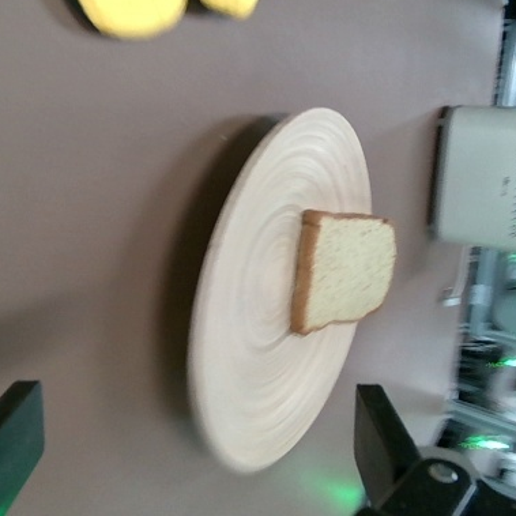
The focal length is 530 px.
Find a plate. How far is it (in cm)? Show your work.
Pixel: (264, 312)
Edge pixels: (248, 472), (309, 109)
Apparent size = sqrt((309 - 248)^2 + (472 - 109)^2) = 368 px
Real size ≈ 29.1 cm
Distance from the camera = focal length * real size / apparent size = 530 * 29.1 / 368 = 41.9 cm
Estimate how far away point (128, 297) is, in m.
0.32
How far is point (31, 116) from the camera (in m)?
0.24
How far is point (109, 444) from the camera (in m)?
0.32
